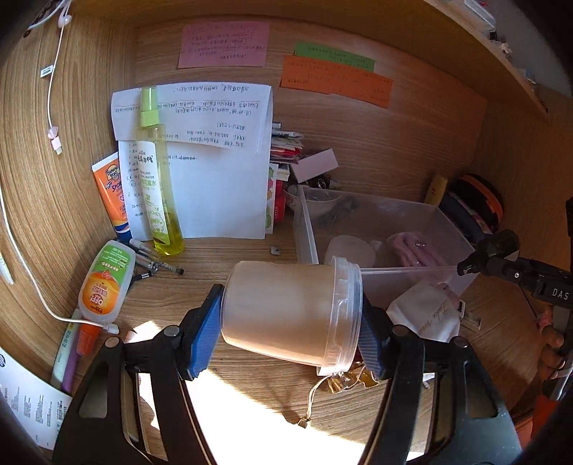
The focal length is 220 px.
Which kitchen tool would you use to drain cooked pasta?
A colander
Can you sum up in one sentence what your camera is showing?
My gripper is holding a peach-coloured tub with a pale lid over a cluttered wooden surface with bottles, papers and a clear plastic bin.
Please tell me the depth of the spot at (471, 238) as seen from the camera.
I'd say 34.3 cm.
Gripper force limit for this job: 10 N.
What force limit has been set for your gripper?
10 N
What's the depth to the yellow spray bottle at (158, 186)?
Around 21.5 cm.
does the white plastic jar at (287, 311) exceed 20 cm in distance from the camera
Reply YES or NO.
NO
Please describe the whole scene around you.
I'm looking into a wooden nook with handwritten papers and coloured notes on its back wall. Bottles, a tube, pens and a see-through plastic bin sit on the wooden surface, and my blue-padded fingers are around a peach-coloured tub. Another gripper-like tool and part of a person's hand show at the right edge.
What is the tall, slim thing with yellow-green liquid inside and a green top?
A clear bottle
